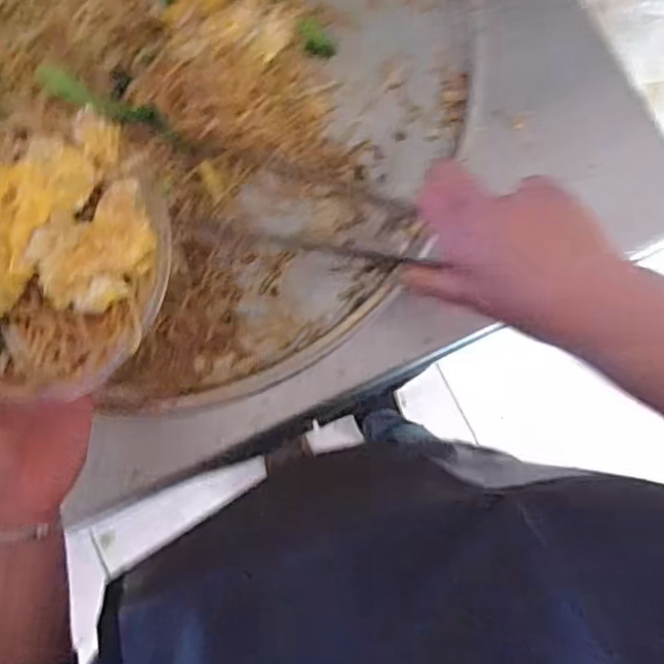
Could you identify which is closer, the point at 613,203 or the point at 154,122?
the point at 154,122

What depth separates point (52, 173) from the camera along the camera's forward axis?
0.290 metres

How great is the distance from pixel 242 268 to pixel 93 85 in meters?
0.194

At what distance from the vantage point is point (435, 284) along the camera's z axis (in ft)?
1.388

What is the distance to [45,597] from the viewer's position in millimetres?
345

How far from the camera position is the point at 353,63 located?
51.8 cm

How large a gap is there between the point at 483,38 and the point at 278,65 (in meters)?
0.159

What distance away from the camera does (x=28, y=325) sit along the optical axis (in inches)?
11.69

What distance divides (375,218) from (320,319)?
0.091 metres

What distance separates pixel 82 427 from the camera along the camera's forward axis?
0.367m

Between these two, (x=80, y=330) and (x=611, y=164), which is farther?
(x=611, y=164)

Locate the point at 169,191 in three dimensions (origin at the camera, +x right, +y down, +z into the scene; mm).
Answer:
(-131, -114, 494)

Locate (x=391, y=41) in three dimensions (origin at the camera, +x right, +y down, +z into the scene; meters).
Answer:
(0.047, -0.240, 0.519)

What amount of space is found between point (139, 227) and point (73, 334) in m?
0.062

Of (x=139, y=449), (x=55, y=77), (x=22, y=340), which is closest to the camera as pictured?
(x=22, y=340)

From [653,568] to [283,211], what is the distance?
36.9 cm

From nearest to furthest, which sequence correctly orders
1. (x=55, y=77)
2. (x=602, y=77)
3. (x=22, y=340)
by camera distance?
(x=22, y=340), (x=55, y=77), (x=602, y=77)

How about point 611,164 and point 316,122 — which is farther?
point 611,164

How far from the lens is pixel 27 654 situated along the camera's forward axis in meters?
0.337

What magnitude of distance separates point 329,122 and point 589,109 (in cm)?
22.3

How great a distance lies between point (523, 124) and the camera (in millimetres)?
564

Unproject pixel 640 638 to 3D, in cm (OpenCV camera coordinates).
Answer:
(8.2, 8.2, 19.8)

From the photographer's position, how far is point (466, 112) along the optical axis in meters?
0.512
